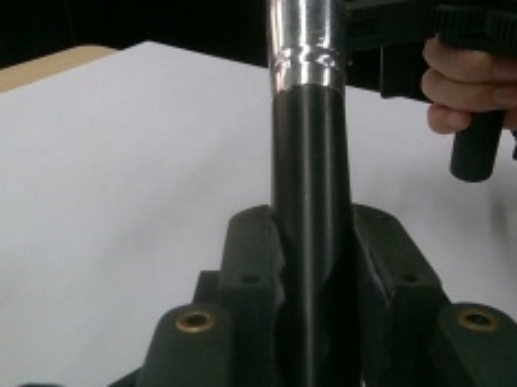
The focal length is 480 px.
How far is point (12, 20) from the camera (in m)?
1.259
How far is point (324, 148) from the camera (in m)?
0.088
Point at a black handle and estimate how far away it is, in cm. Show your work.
Pixel: (476, 144)
Edges: (454, 139), (495, 148)
Apparent span = √((495 − 454)² + (148 − 139)²) = 42 px
Actual span ≈ 2.2 cm
Distance = focal length × actual span ÷ apparent span = 480 × 2.2 ÷ 42 = 25.1 cm
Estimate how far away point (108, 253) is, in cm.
27.8
